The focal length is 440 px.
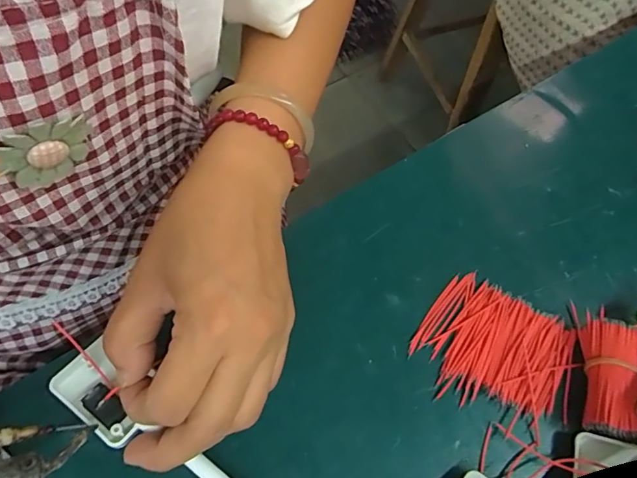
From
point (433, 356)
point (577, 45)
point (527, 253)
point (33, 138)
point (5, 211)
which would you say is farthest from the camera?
point (577, 45)

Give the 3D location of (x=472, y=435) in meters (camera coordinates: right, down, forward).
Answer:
(0.081, 0.104, 0.232)

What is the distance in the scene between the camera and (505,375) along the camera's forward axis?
0.24 metres

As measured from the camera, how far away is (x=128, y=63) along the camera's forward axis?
18.1 cm

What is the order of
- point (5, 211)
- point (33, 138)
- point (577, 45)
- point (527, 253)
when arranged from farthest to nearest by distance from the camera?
point (577, 45), point (527, 253), point (5, 211), point (33, 138)

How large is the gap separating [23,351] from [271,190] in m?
0.22

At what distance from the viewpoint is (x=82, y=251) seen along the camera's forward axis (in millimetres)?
280

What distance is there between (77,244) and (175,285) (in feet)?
0.42

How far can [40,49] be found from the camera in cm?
14.8

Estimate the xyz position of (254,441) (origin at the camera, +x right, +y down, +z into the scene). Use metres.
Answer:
(-0.032, 0.102, 0.224)

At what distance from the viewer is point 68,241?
275 millimetres

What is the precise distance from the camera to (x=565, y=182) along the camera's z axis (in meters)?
0.30

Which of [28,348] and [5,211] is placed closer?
[5,211]

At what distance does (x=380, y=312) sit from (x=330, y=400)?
56mm

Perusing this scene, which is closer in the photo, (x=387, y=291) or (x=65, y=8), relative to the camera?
(x=65, y=8)

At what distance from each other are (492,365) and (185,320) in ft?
0.54

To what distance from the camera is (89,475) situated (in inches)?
8.52

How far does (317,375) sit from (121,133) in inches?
6.15

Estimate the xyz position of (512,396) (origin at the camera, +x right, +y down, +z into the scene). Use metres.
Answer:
(0.104, 0.084, 0.235)

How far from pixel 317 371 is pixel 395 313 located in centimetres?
5.6

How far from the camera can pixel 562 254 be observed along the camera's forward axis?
0.27 meters

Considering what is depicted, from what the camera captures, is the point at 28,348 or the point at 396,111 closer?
the point at 28,348

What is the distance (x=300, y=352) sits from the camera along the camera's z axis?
241 millimetres
